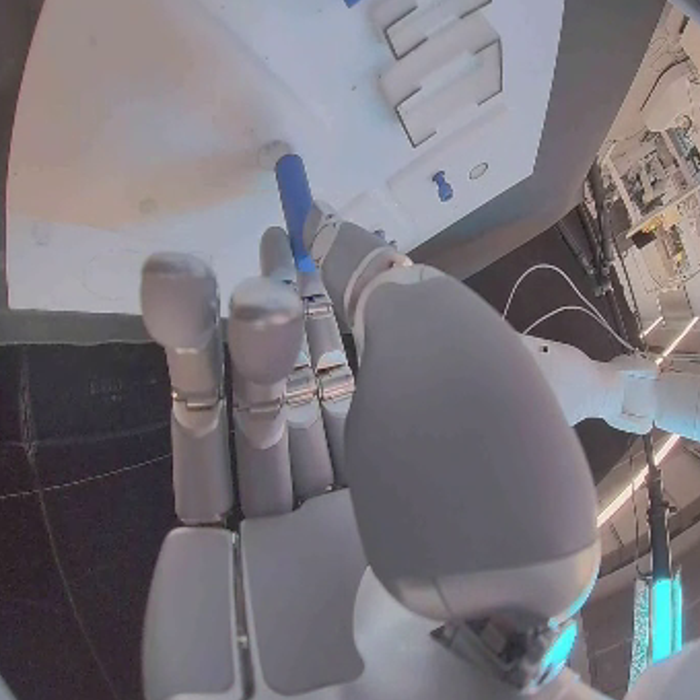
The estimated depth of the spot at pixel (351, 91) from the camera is 12.4 cm.
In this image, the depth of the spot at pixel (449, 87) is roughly 12.1 cm.
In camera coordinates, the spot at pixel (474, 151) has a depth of 20.4 cm.
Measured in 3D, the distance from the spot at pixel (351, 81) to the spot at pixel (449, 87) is 5.6 cm.
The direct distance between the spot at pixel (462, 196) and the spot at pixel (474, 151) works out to 7.2 cm.
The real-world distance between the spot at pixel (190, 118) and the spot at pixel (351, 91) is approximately 8.4 cm.
